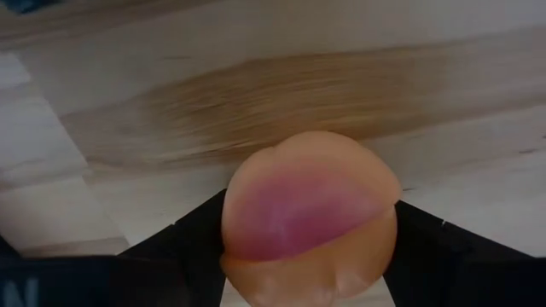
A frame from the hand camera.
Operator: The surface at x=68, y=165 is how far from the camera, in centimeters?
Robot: 10.0 cm
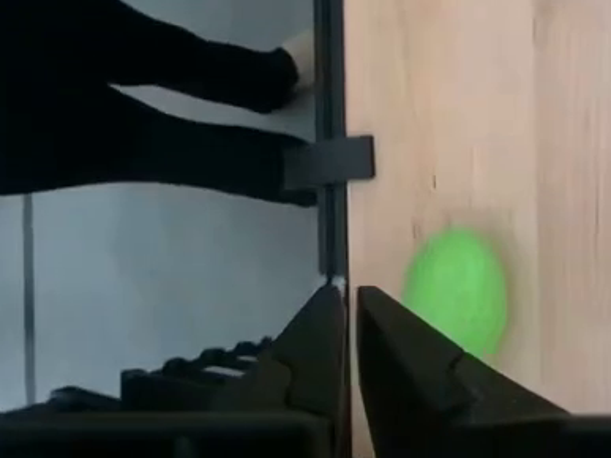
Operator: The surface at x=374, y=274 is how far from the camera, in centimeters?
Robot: 28.2 cm
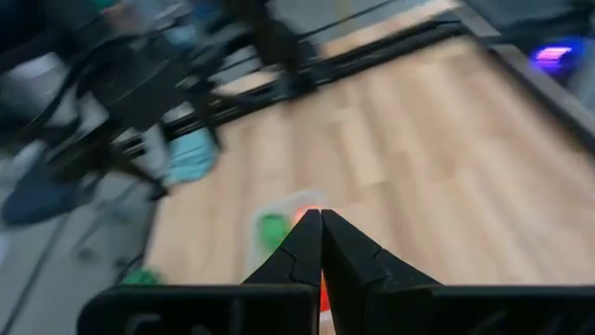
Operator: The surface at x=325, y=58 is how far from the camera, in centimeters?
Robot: 75.5 cm
